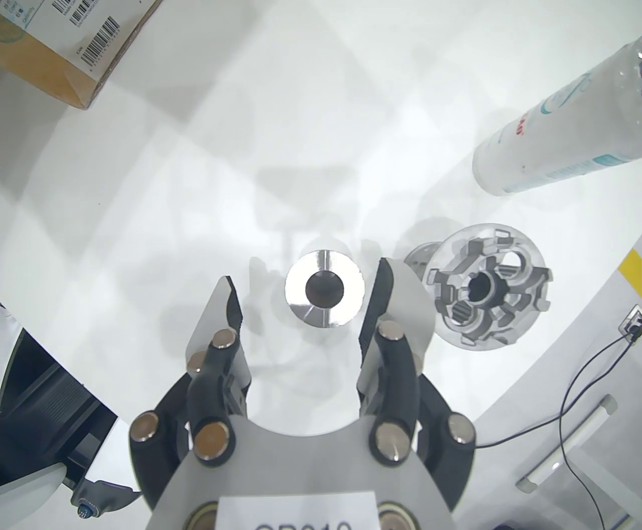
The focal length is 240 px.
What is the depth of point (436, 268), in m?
0.110
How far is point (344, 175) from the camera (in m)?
0.159
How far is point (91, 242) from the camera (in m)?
0.175
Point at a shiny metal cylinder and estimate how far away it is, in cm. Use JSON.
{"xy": [324, 287], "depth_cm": 12.1}
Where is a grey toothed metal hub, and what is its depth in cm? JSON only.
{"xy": [486, 292], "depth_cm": 11.4}
